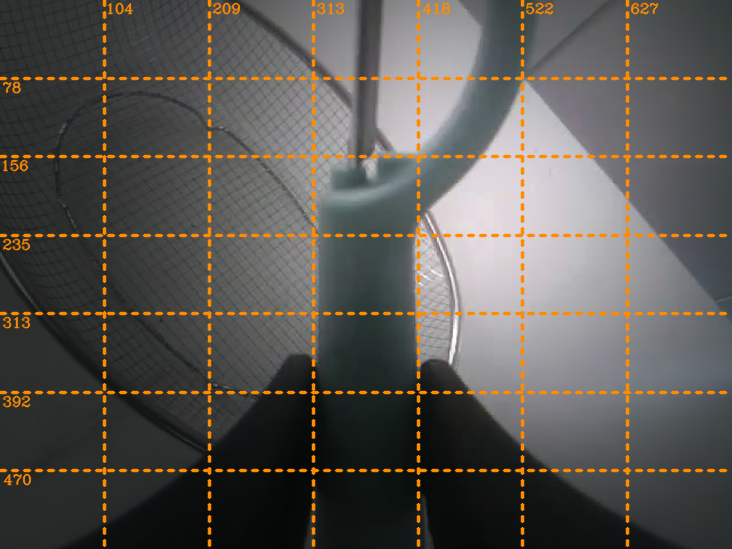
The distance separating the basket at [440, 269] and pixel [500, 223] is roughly 15.9 cm.
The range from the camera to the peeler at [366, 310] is 10.1 cm.
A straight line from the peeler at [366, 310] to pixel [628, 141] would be 105.3 cm long.
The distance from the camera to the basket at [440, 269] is 35.0 cm.
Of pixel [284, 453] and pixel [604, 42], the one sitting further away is pixel [604, 42].
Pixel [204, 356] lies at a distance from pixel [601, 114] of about 93.0 cm.
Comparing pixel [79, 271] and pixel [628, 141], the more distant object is pixel [628, 141].
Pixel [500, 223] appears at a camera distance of 48.8 cm.
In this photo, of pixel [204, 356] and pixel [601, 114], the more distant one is pixel [601, 114].
